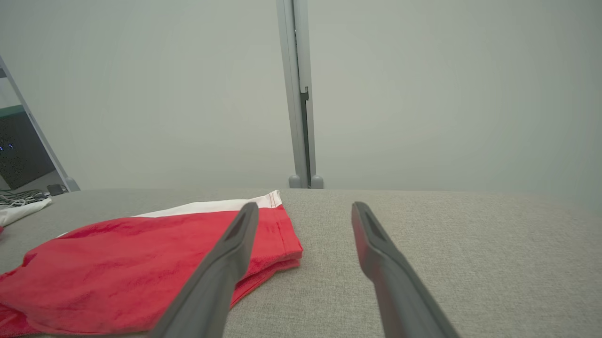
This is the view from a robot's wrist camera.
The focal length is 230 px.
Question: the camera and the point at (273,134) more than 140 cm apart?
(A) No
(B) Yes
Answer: (A)

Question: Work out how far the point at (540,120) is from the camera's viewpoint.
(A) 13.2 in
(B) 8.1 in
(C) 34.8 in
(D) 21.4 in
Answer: (D)

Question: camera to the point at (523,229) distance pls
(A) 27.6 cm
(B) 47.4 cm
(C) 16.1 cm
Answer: (A)

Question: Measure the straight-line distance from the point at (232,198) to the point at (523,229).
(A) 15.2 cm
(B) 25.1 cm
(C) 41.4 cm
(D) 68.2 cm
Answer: (C)

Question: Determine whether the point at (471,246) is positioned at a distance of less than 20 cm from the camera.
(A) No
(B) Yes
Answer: (A)

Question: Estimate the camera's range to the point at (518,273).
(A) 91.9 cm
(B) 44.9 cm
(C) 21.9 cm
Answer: (C)

